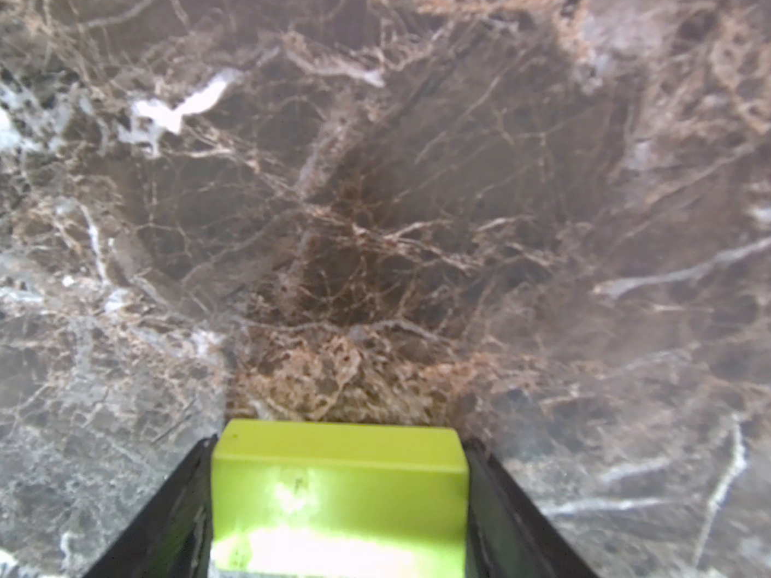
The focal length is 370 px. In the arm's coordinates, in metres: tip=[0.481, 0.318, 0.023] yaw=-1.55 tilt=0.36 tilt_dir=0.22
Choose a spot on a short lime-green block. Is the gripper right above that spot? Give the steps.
Short lime-green block: at (335, 499)
Going straight down, the gripper lands at: (339, 460)
Offset right in the picture ≈ 0.000 m
Offset up in the picture ≈ 0.000 m
Picture right, in the arm's axes = (cos(yaw), sin(yaw)) = (cos(-1.55), sin(-1.55)) = (0.021, -1.000)
Picture up, in the arm's axes = (-sin(yaw), cos(yaw)) = (1.000, 0.021)
Move = offset right × picture right + offset up × picture up = 0.000 × (0.021, -1.000) + 0.000 × (1.000, 0.021) = (0.000, 0.000) m
Target = tip + move = (0.481, 0.318) + (0.000, 0.000) = (0.481, 0.318) m
Distance to move = √(0.000² + 0.000²) = 0.000 m
Lined up (within 0.02 m)? 0.000 < 0.02, so yes
